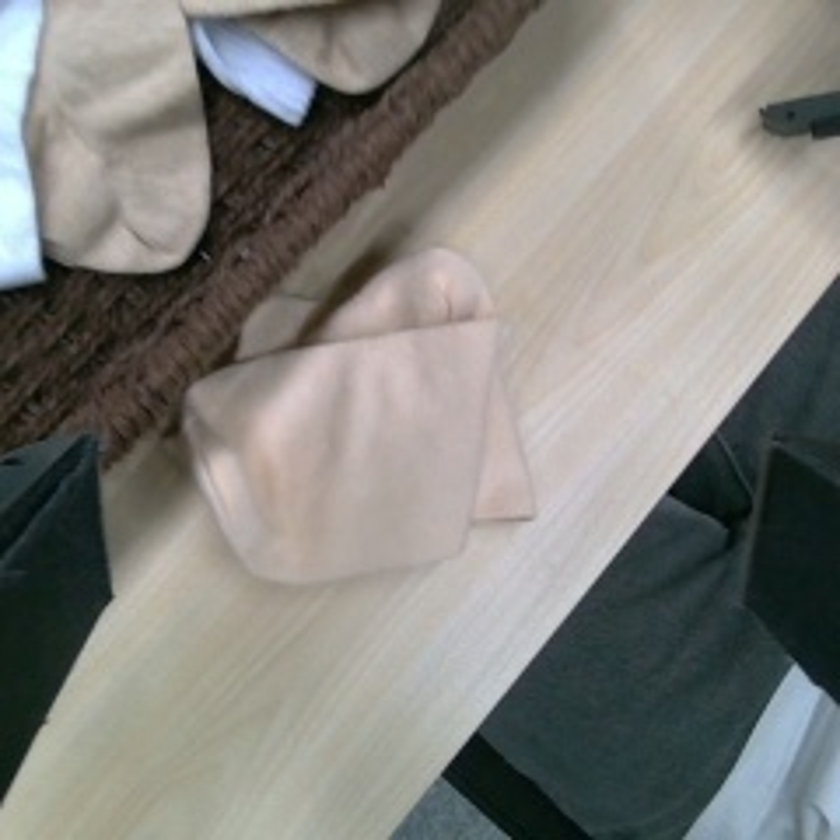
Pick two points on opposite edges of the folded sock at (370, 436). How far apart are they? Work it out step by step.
Physical size ≈ 11.5 cm
Edges: (216, 513), (507, 368)
Apparent size = √((507 - 216)² + (513 - 368)²) = 325 px
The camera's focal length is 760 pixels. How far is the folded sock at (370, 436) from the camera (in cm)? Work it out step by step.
Depth = focal length · physical size / apparent size = 760 · 11.5 / 325 = 26.9 cm
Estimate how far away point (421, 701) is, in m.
0.291
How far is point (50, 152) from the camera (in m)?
0.241
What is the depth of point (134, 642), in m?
0.269
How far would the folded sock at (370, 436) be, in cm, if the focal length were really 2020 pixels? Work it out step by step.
Depth = focal length · physical size / apparent size = 2020 · 11.5 / 325 = 71.5 cm
